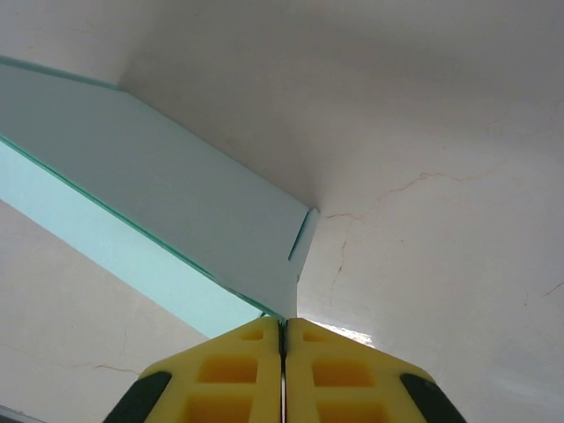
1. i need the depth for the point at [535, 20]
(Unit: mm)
It's roughly 185 mm from the lens.
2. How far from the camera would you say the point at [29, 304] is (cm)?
26 cm.
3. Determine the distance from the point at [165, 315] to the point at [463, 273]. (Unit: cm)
Close to 20 cm.
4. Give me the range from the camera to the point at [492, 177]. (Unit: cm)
That's 20 cm.
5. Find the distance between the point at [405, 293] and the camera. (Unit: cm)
Around 22 cm.
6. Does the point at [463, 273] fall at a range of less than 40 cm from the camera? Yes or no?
yes
